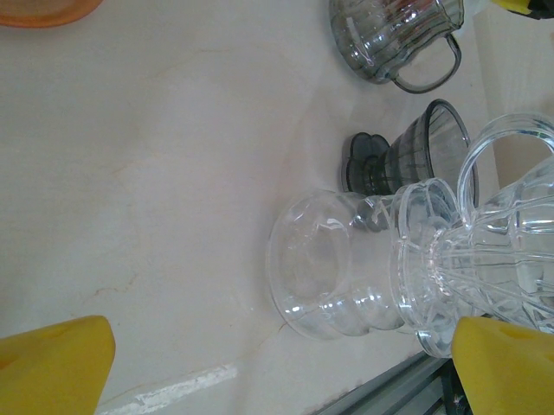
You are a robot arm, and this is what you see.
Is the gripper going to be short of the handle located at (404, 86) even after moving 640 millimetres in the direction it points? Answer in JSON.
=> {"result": false}
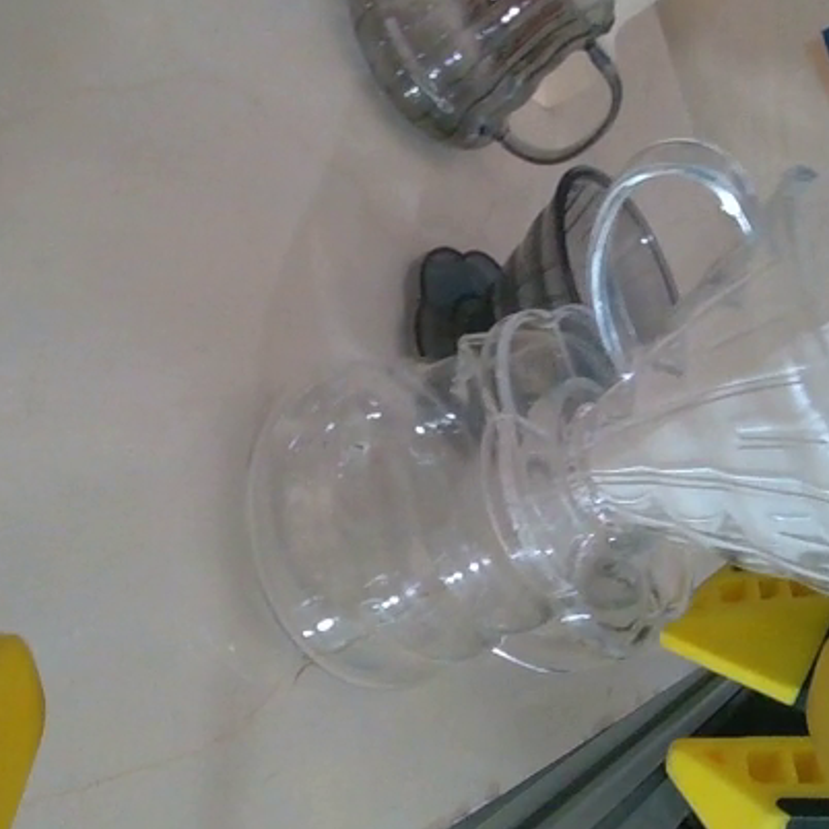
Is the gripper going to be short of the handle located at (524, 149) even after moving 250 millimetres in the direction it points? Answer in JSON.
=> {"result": true}
